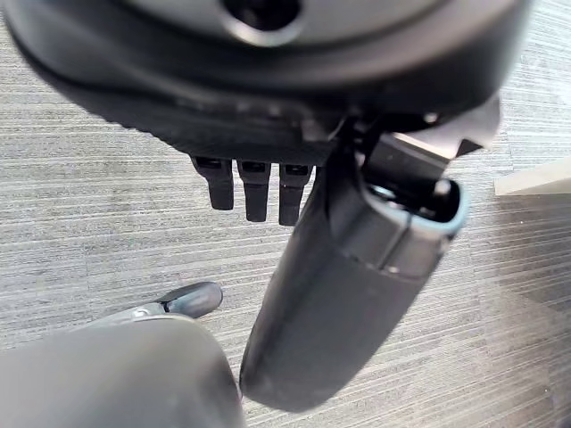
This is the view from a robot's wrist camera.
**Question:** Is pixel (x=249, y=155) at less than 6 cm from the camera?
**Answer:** Nope.

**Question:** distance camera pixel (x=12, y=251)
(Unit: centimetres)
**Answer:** 53.4 cm.

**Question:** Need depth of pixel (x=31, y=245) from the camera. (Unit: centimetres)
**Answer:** 54.3 cm.

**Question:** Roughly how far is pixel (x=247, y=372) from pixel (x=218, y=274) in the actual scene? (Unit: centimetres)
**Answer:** 55.5 cm.

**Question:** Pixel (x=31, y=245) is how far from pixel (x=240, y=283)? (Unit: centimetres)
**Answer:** 42.6 cm.

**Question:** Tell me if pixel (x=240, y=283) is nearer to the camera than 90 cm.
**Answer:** Yep.

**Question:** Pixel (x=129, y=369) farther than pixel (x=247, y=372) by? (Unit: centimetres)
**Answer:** 8.2 cm.

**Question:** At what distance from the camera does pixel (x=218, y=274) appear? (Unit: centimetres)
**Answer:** 62.6 cm.

